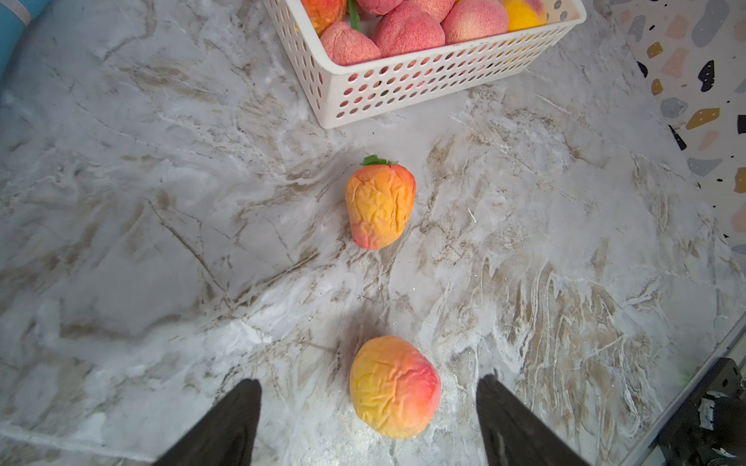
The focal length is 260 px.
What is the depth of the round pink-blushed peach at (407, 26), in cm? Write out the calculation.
True span ≈ 5.8 cm
Opposite edges: (374, 33), (436, 20)
Apparent span = sqrt((436 - 374)^2 + (33 - 20)^2) = 63 px
Depth = focal length * true span / apparent span = 260 * 5.8 / 63 = 23.9 cm
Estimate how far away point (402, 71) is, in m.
0.226
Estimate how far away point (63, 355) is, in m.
0.175
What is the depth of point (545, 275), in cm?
31.5
